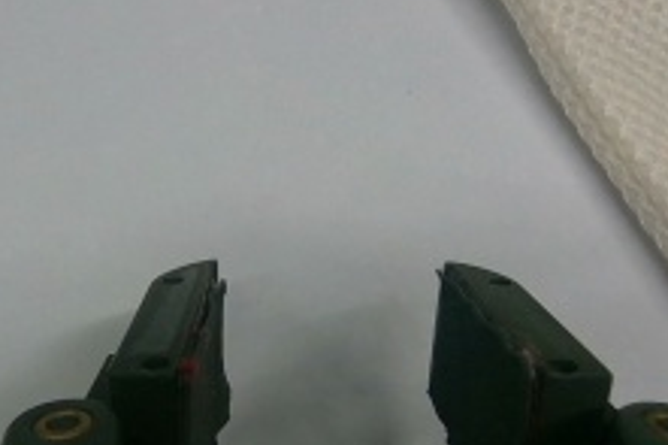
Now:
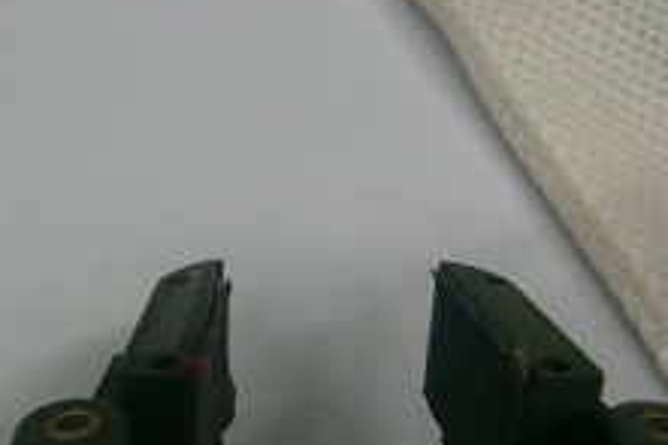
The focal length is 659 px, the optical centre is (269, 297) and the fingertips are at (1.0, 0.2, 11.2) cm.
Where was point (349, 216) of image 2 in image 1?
[393, 194]
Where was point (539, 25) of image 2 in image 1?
out of view
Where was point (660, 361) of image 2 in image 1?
out of view
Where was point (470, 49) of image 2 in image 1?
[528, 18]
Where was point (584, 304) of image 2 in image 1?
[646, 289]
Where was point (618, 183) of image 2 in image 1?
out of view
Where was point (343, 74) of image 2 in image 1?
[391, 43]
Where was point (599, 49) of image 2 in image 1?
out of view
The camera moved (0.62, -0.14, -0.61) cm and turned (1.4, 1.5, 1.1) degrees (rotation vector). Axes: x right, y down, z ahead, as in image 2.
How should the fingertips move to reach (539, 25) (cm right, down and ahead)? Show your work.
Same point in image 1: out of view, so can't triangulate
Depth by eye ≈ 17.3 cm
Right of the camera = (x − centre x) × depth / focal length = (539 − 269) × 17.3 / 659 = 7.1 cm
Down from the camera = (y − centre y) × depth / focal length = (25 − 297) × 17.3 / 659 = -7.1 cm
Offset = (right, down, depth) − fingertips = (7.1, -7.1, 17.3) − (1.0, 0.2, 11.2) = (6.1, -7.3, 6.1) cm
Between the fingers? no
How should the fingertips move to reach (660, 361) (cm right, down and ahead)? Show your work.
Same point in image 1: out of view, so can't triangulate
Depth by eye ≈ 13.4 cm
Right of the camera = (x − centre x) × depth / focal length = (660 − 269) × 13.4 / 659 = 8.0 cm
Down from the camera = (y − centre y) × depth / focal length = (361 − 297) × 13.4 / 659 = 1.3 cm
Offset = (right, down, depth) − fingertips = (8.0, 1.3, 13.4) − (1.0, 0.2, 11.2) = (7.0, 1.1, 2.2) cm
Between the fingers? no
